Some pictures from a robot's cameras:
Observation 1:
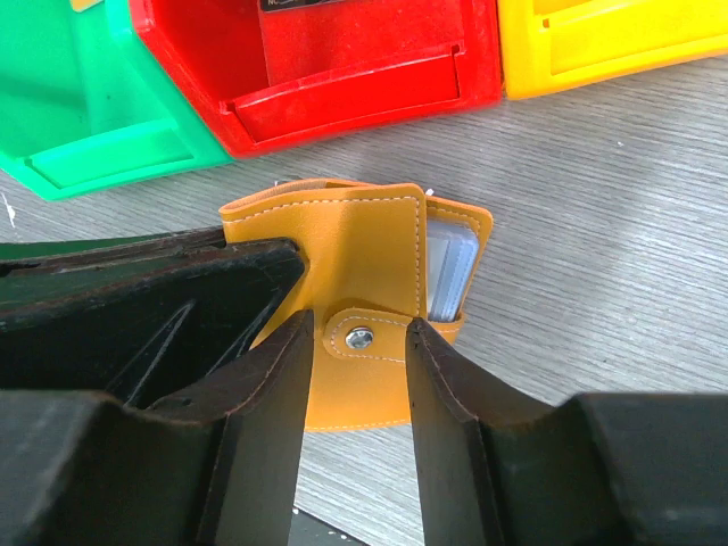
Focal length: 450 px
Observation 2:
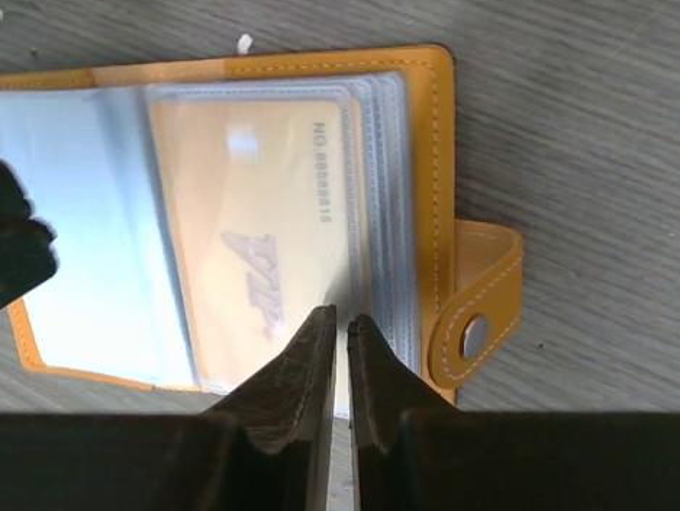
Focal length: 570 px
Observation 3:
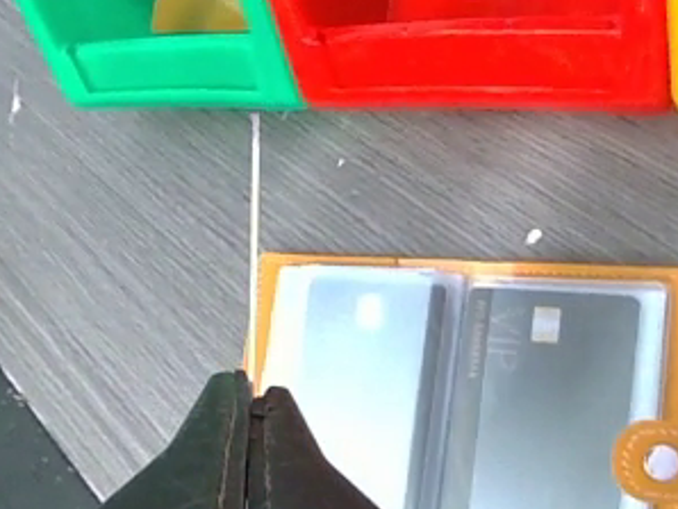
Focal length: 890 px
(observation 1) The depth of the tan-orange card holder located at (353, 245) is 136 millimetres.
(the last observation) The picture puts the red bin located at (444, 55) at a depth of 272 millimetres.
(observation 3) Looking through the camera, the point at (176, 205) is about 370 millimetres away.
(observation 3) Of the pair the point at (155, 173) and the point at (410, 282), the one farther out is the point at (155, 173).
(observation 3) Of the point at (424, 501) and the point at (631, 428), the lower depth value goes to the point at (631, 428).
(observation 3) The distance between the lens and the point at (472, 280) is 296 millimetres.
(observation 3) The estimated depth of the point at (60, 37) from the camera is 352 millimetres.
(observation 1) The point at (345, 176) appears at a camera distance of 219 millimetres.
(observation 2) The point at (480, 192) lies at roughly 137 millimetres from the camera.
